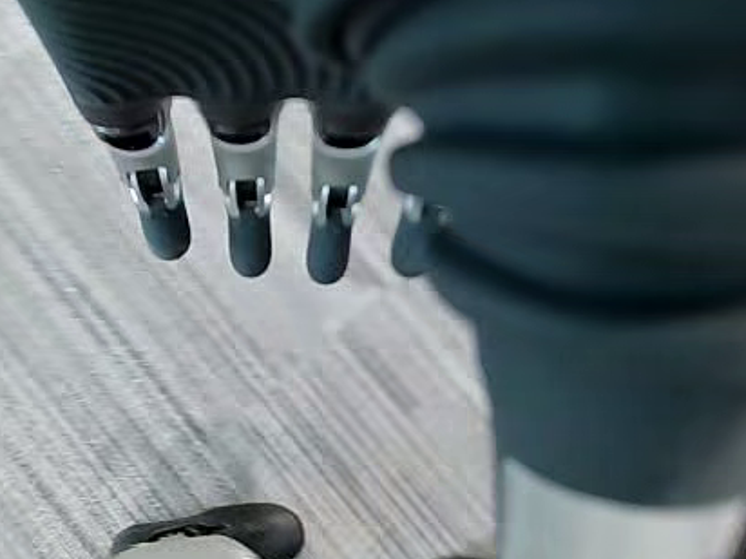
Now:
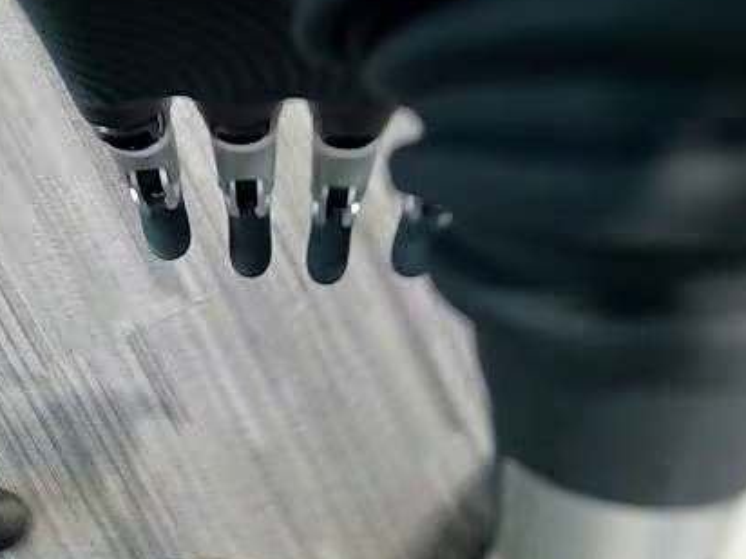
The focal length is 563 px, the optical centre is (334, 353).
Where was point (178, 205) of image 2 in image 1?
on the gripper
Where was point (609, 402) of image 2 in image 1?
on the gripper
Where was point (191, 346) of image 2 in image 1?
[401, 333]
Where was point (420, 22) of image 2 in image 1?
on the gripper
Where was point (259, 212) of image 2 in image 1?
on the gripper
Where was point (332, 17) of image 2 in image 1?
on the gripper
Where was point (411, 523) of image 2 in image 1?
hidden
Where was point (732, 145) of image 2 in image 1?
on the gripper
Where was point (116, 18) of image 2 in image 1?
on the gripper
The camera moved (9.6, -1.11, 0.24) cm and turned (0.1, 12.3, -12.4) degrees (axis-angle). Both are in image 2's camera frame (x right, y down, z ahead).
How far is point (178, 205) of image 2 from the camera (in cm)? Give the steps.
Match in image 1: it moves with the camera, so can't triangulate
Depth ≈ 17.6 cm
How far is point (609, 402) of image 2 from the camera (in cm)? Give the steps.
Match in image 1: it moves with the camera, so can't triangulate
Depth ≈ 5.8 cm
